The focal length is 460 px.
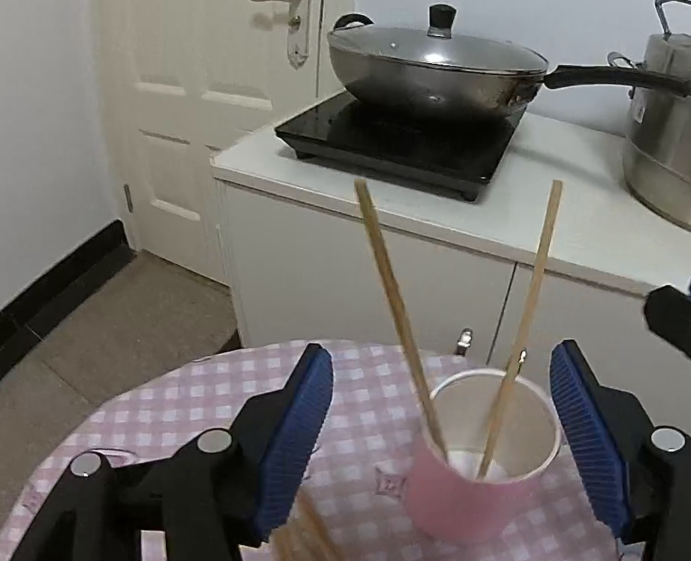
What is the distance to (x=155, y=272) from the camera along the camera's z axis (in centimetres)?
162.2

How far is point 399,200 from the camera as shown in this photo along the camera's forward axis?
51.6 cm

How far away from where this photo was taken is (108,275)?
62.83 inches

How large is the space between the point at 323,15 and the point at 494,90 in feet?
1.812

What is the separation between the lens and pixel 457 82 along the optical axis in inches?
19.42

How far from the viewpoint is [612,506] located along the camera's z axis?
2.46 inches

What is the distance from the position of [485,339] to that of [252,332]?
1.238ft

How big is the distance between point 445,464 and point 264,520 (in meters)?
0.175

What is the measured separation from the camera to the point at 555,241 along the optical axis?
0.456 m

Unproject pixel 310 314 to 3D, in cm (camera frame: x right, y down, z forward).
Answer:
(-4.9, 4.7, 64.7)

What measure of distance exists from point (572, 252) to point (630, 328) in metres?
0.112

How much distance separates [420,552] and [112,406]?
28.0 centimetres

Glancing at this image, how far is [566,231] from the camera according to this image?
1.547 feet

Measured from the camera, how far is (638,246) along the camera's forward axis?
450 millimetres

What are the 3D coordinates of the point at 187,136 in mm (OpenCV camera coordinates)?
(-479, -406, 1271)

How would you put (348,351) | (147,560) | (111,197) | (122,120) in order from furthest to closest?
(111,197), (122,120), (348,351), (147,560)

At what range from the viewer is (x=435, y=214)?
49.4 cm

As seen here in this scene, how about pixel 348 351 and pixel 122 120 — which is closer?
pixel 348 351

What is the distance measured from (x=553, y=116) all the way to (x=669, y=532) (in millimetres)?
893

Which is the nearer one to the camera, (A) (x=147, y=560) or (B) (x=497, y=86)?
(A) (x=147, y=560)

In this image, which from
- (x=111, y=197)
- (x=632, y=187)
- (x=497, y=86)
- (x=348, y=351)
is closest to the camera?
(x=348, y=351)

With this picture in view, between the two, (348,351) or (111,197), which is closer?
(348,351)

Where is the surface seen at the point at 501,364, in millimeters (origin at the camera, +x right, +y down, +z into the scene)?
(191, 109, 553)
